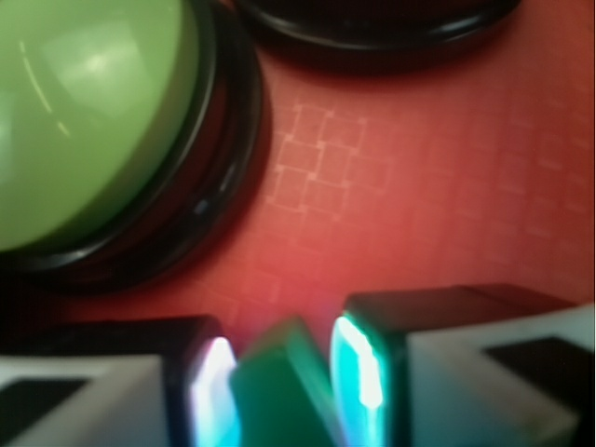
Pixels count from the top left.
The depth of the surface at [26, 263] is 5.3 centimetres.
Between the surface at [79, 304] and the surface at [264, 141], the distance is 6.5 centimetres.
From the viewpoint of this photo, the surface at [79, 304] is 7.9 centimetres away.
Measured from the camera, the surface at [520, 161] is 6.7 centimetres away.
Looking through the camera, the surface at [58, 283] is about 6.3 centimetres away.
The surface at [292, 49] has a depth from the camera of 7.3 centimetres.
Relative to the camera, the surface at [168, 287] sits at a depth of 7.6 centimetres.
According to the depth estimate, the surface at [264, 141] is 7.6 centimetres from the camera.
